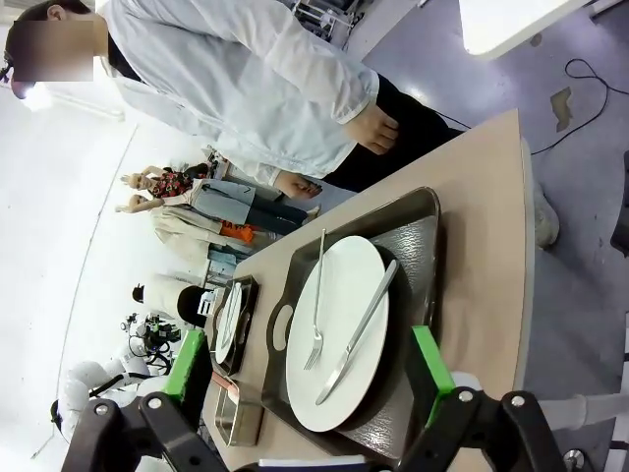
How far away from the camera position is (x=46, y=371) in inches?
149.62

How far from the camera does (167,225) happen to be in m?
2.893

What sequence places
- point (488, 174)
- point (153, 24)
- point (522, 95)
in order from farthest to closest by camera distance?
point (522, 95) > point (153, 24) > point (488, 174)

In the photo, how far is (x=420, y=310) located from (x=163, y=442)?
0.984ft

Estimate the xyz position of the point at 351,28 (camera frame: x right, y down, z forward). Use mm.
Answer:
(458, -2804, 4113)

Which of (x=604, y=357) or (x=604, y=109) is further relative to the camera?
(x=604, y=109)

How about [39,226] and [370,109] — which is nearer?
[370,109]

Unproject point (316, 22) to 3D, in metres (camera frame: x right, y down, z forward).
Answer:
(0.006, -3.300, 4.689)

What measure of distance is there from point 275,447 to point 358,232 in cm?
38.6

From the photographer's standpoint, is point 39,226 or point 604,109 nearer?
point 604,109

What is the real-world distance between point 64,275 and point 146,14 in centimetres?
500.6

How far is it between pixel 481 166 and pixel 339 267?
0.249 metres

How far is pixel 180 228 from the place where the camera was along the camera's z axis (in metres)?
2.918

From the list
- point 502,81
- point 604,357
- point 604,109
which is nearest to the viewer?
point 604,357

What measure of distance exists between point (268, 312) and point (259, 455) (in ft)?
1.046

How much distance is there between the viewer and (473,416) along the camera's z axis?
85 mm

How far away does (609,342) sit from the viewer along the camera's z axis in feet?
2.485

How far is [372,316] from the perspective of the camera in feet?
1.276

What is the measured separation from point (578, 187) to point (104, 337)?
5.337 m

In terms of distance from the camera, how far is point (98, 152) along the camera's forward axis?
15.203ft

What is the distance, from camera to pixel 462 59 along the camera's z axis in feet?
5.904

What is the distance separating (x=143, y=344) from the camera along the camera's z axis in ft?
4.099

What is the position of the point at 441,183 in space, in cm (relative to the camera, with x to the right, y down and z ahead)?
(13.9, -6.4, 37.6)
